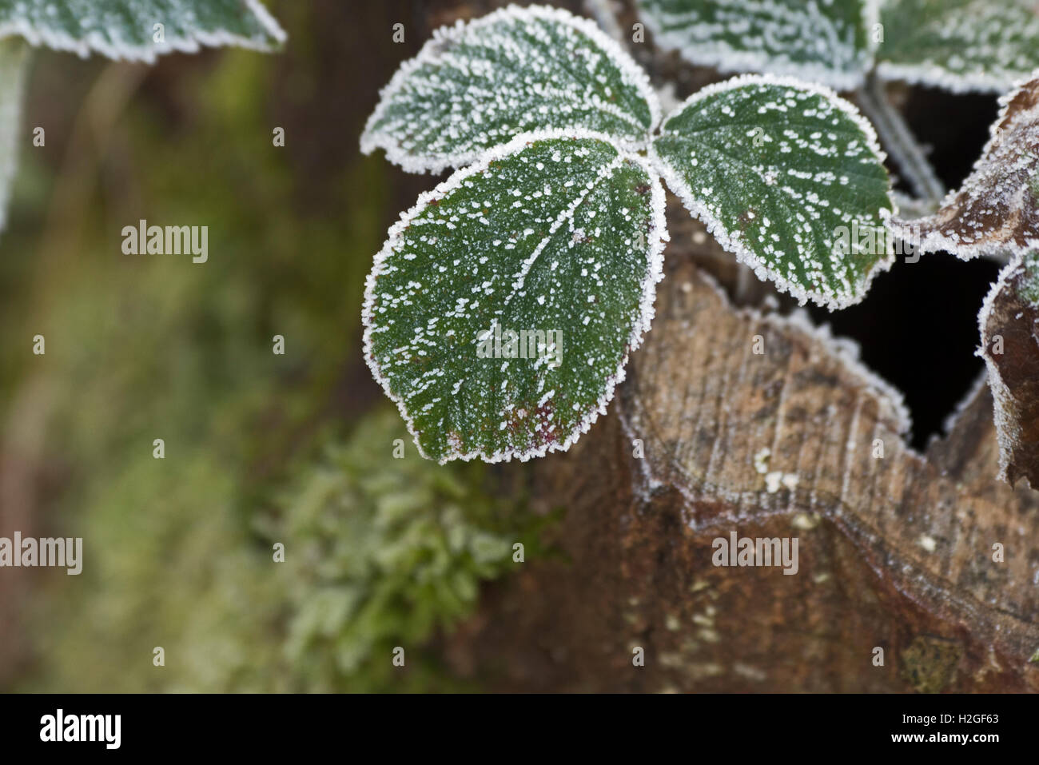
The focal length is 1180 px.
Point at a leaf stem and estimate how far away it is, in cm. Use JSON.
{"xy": [900, 141], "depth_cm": 16.9}
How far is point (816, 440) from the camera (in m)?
0.15
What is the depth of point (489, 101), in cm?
14.2
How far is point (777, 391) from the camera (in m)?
0.16
